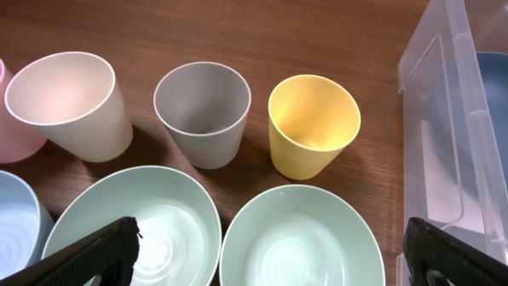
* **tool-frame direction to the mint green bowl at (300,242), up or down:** down
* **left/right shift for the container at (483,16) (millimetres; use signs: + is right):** 252
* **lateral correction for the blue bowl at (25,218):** left
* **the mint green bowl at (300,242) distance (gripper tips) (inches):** 7
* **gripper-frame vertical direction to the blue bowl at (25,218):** down
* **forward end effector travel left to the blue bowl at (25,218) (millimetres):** 110
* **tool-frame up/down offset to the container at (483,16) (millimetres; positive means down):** -53
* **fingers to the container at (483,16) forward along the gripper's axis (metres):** 0.29
